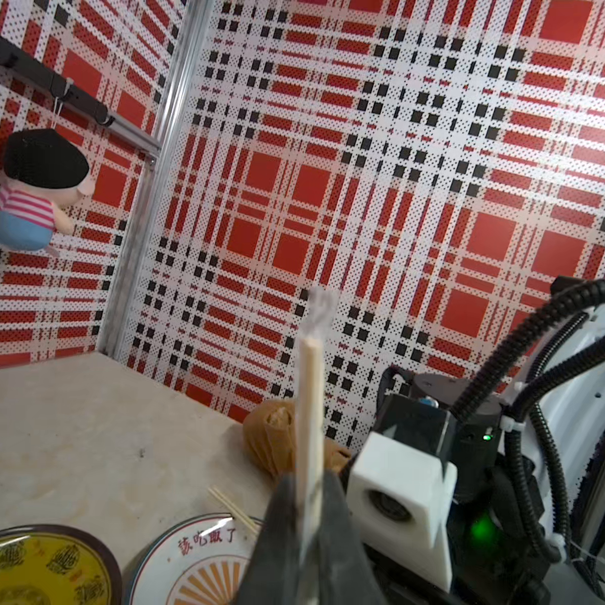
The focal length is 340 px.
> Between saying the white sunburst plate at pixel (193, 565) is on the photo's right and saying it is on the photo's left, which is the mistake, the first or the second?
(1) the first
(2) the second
1
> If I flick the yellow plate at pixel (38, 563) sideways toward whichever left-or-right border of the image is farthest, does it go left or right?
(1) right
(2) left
1
